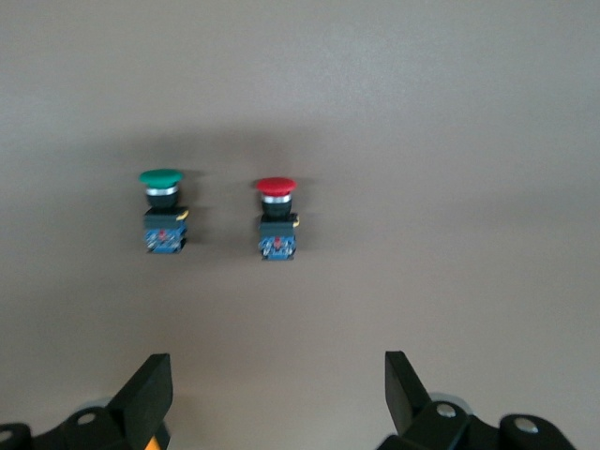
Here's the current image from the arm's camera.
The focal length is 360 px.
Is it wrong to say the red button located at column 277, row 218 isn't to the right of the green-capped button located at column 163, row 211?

yes

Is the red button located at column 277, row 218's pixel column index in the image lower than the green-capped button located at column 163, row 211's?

no

